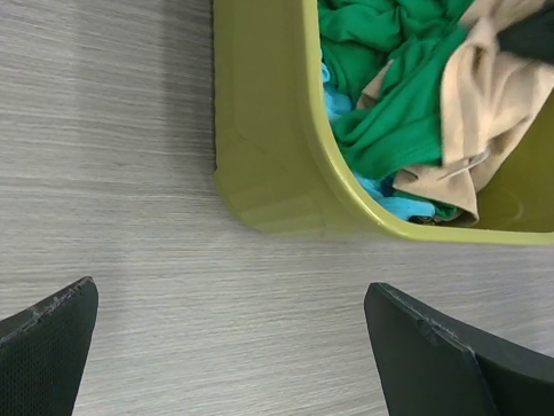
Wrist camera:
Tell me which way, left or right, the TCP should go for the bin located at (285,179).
Right.

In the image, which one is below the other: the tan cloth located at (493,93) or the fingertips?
The fingertips.

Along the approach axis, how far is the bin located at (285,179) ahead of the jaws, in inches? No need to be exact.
5 in.

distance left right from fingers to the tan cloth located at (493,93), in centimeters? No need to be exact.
17 cm right.

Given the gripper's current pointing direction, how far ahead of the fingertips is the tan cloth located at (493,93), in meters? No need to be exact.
0.18 m.

